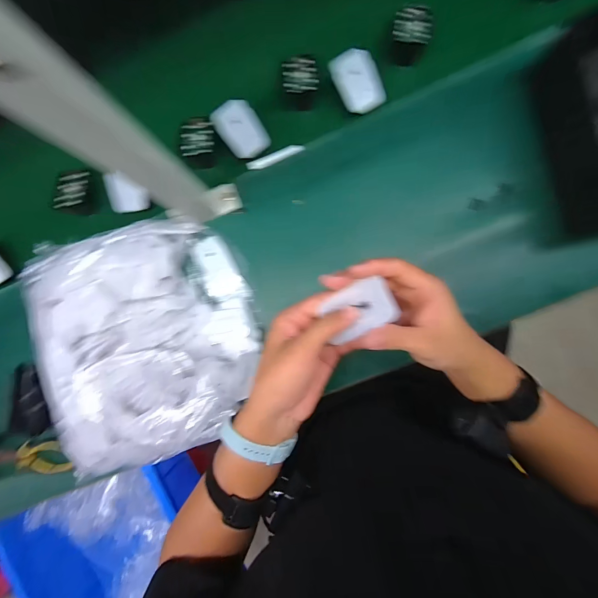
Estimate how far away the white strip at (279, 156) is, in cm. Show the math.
Endpoints: (247, 169), (304, 146)
Real span ≈ 9.2 cm
Span in pixels = √((304 − 247)² + (169 − 146)²) = 61 px
Focal length ≈ 320 px
Distance from the camera = focal length × real span / span in pixels = 320 × 9.2 / 61 = 48.3 cm
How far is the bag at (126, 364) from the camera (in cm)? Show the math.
Endpoints: (113, 230), (177, 455)
Real span ≈ 32.7 cm
Span in pixels = √((177 − 113)² + (455 − 230)²) = 234 px
Distance from the camera = focal length × real span / span in pixels = 320 × 32.7 / 234 = 44.7 cm
